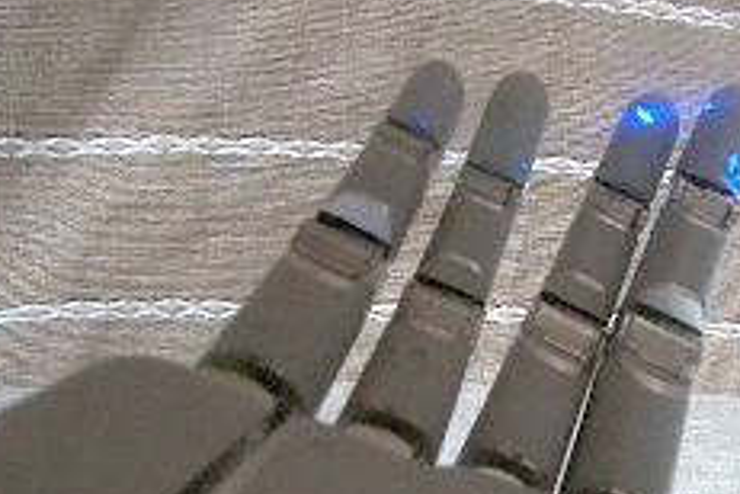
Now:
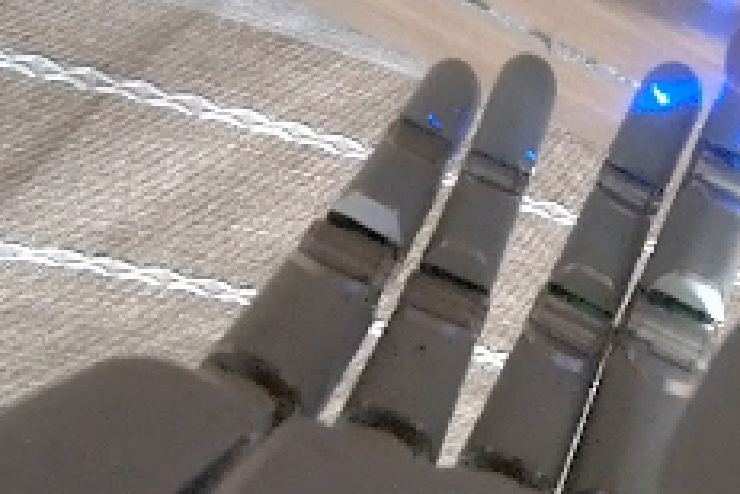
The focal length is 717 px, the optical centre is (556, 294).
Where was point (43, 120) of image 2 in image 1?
[117, 8]
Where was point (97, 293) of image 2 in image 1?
[202, 173]
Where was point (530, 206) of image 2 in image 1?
[593, 1]
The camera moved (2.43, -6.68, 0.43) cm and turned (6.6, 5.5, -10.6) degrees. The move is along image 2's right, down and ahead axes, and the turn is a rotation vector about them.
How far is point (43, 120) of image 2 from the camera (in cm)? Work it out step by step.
Match in image 1: (117, 8)
Lens distortion: small, but non-square pixels can throw off triangulation
Depth ≈ 42.9 cm
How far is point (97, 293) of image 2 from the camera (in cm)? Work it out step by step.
Match in image 1: (202, 173)
Lens distortion: small, but non-square pixels can throw off triangulation
Depth ≈ 45.7 cm
